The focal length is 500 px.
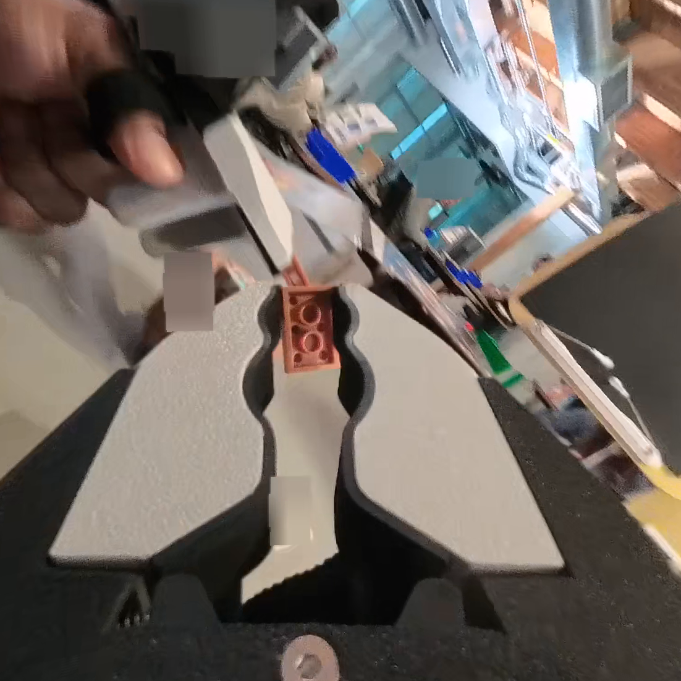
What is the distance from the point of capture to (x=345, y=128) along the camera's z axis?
120.18 inches

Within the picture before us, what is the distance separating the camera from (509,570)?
6.6 cm

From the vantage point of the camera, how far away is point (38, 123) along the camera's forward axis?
0.616 feet

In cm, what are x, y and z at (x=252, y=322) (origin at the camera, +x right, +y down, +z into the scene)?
(-2.0, -0.4, 10.8)

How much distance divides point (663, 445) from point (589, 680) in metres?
0.66

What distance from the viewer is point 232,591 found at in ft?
0.61

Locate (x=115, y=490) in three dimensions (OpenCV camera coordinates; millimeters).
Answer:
(-33, 21, 70)

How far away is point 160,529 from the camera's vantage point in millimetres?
66

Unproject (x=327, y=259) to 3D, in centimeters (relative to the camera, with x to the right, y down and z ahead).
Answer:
(-1.9, -8.6, 52.0)

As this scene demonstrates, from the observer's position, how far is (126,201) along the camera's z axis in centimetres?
17.8

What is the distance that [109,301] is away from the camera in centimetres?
24.4

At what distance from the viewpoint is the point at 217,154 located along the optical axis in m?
0.17

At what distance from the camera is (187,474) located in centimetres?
7.4

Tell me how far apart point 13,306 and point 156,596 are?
0.591 ft
